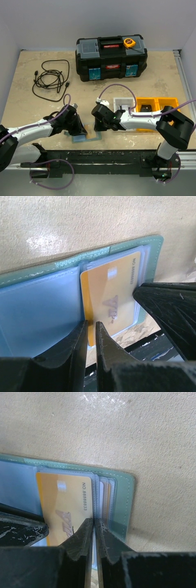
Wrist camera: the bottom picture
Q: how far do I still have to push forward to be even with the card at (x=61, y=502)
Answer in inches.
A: I'd say 0.8 in.
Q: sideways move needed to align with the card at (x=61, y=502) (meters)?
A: Should be 0.030 m to the left.
